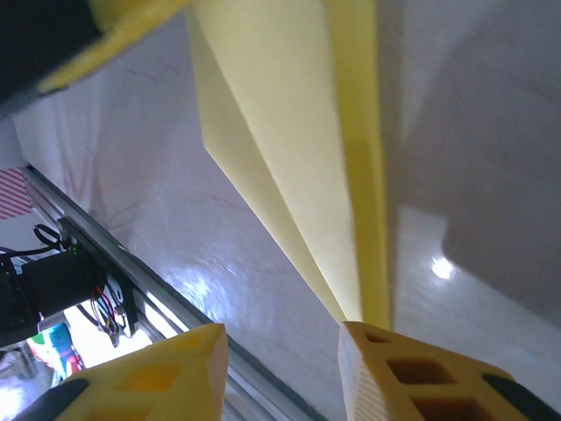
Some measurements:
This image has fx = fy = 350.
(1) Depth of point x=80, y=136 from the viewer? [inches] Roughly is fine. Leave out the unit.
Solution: 12
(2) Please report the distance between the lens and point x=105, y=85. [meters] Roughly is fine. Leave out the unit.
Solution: 0.24
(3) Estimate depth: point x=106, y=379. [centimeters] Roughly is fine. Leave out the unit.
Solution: 6
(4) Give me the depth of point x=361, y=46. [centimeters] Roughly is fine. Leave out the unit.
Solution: 10
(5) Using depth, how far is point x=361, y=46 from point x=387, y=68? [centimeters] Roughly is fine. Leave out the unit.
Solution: 1
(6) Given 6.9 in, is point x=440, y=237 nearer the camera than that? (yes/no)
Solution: Yes.
